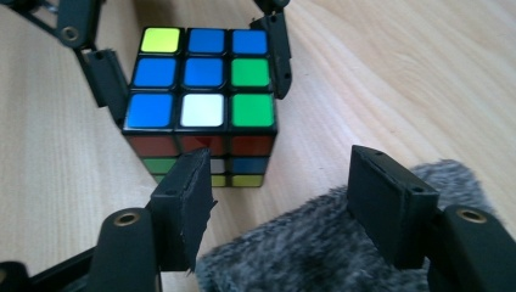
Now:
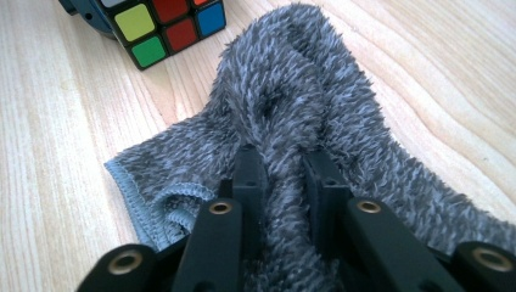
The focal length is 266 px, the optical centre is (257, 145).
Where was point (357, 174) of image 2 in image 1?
out of view
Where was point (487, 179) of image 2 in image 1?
out of view
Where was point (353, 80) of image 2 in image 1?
hidden
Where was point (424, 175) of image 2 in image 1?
out of view
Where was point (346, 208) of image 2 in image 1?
on the gripper
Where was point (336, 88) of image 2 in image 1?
hidden
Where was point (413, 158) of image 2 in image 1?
out of view
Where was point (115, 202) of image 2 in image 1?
out of view
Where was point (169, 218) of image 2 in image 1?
out of view
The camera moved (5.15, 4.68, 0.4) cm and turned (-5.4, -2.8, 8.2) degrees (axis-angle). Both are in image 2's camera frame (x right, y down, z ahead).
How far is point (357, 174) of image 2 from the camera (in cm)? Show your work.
Match in image 1: out of view, so can't triangulate
Estimated depth: about 9.6 cm
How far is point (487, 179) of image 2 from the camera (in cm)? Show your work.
Match in image 1: out of view, so can't triangulate
Estimated depth: about 11.5 cm
